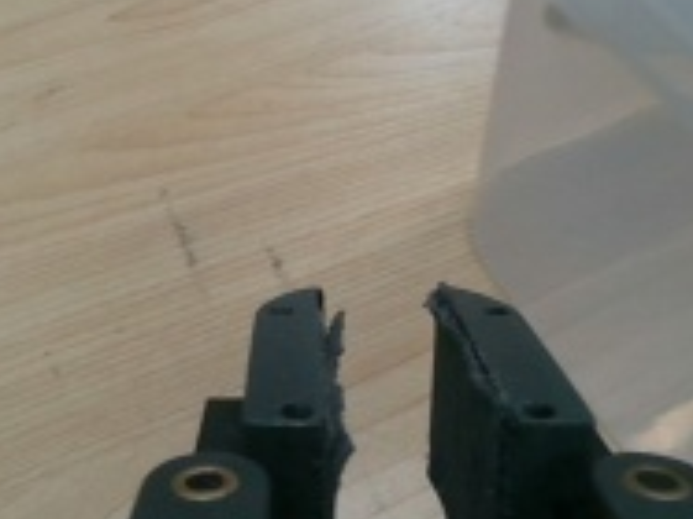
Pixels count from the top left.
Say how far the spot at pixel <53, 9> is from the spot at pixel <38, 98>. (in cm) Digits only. 4.3
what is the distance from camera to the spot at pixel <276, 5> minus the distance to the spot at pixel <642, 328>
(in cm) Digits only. 10.6
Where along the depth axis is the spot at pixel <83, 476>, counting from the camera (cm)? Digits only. 18.2
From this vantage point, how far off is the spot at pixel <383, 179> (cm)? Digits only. 23.6
